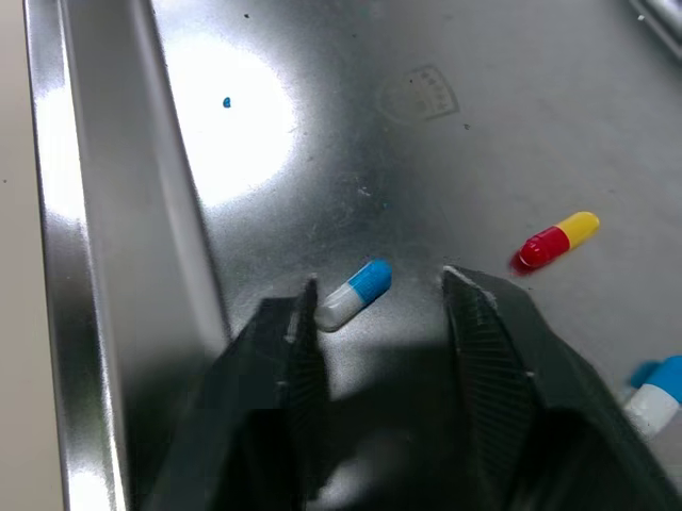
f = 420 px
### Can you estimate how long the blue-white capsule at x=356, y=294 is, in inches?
1 inch

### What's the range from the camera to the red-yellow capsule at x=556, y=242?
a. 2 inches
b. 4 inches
b

